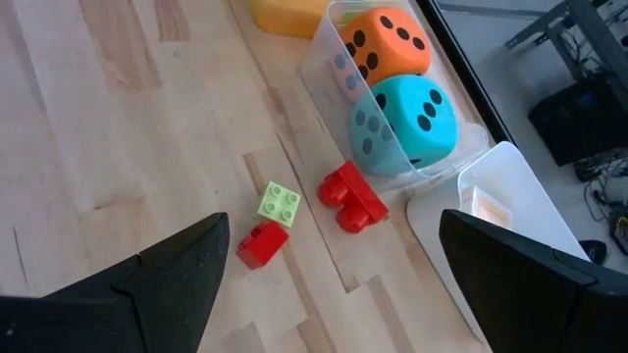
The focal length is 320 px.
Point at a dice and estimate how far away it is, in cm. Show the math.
Position in the image: (417, 119)
Edges: (351, 136), (454, 110)
Size in pixels = √((454 - 351)² + (136 - 110)²) = 106 px
True size ≈ 10.7 cm
Depth = focal length × true size / size in pixels = 320 × 10.7 / 106 = 32.3 cm
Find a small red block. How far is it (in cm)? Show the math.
Position in the image: (260, 245)
Edges: (243, 262), (280, 225)
Size in pixels = √((280 - 243)² + (262 - 225)²) = 52 px
True size ≈ 4.1 cm
Depth = focal length × true size / size in pixels = 320 × 4.1 / 52 = 25.2 cm
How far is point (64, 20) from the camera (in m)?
0.27
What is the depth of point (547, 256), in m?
0.07
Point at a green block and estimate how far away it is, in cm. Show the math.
Position in the image: (280, 200)
Edges: (263, 196), (295, 211)
Size in pixels = √((295 - 263)² + (211 - 196)²) = 35 px
True size ≈ 3.0 cm
Depth = focal length × true size / size in pixels = 320 × 3.0 / 35 = 27.4 cm
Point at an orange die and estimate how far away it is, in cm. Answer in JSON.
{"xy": [385, 38], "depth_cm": 31.9}
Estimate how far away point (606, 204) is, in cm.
231.0
